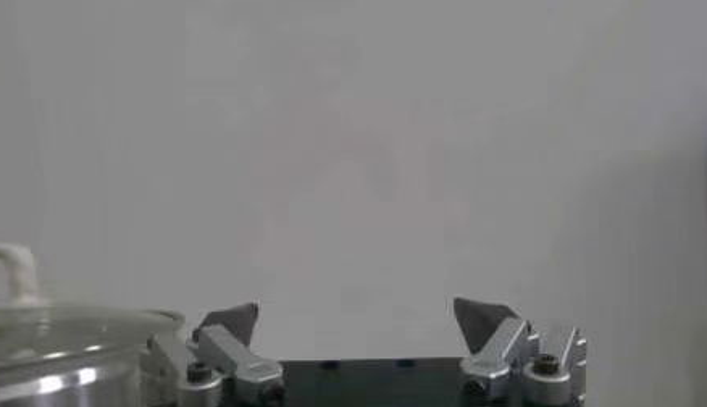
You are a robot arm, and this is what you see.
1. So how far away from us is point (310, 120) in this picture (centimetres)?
72.1 centimetres or so.
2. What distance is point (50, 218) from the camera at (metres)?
The camera is 0.706 metres from point (50, 218).
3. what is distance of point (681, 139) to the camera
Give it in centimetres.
Somewhere near 70.9 centimetres.
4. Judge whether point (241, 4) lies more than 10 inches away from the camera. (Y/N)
Y.
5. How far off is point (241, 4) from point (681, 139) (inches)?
24.3 inches or so.
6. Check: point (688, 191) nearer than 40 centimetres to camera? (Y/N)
N.
